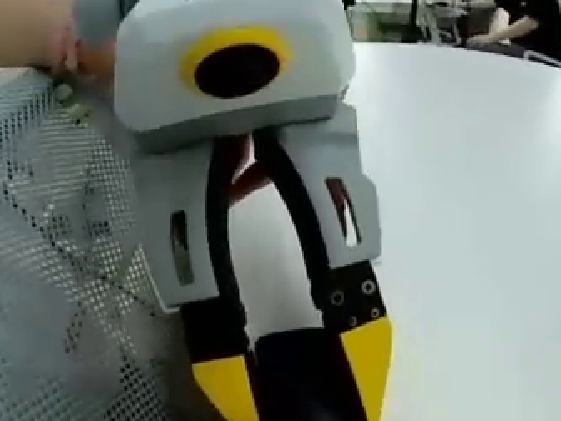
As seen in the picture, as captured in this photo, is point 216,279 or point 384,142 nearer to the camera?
point 216,279

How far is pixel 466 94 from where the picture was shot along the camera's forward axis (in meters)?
0.416

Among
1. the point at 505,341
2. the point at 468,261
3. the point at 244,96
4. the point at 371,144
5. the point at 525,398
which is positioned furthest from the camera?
the point at 371,144

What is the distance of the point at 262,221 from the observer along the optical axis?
23.9 centimetres

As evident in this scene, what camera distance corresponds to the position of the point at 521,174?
0.262m

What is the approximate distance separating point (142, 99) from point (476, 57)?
0.734 m

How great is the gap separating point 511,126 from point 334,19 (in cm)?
36.6

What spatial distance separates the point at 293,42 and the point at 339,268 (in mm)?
78

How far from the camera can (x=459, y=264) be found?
0.624 ft

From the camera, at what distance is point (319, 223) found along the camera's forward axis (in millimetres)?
125

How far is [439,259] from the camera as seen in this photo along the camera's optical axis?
0.640ft

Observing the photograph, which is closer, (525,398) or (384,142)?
(525,398)

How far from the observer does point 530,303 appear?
0.528ft

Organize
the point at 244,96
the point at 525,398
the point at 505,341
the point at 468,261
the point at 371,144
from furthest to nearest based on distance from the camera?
the point at 371,144, the point at 468,261, the point at 505,341, the point at 525,398, the point at 244,96

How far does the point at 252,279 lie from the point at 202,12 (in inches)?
6.06

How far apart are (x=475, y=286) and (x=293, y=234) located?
0.382 feet

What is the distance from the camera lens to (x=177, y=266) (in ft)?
0.406

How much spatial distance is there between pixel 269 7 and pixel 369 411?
139 millimetres

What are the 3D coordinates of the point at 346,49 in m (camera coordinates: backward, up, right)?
(-0.092, 0.047, 0.017)

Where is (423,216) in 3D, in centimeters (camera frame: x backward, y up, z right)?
(-22.7, -0.1, 9.6)

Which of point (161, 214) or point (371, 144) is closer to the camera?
point (161, 214)

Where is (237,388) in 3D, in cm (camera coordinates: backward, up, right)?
(-11.5, -6.3, -1.7)

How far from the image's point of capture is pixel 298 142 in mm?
128
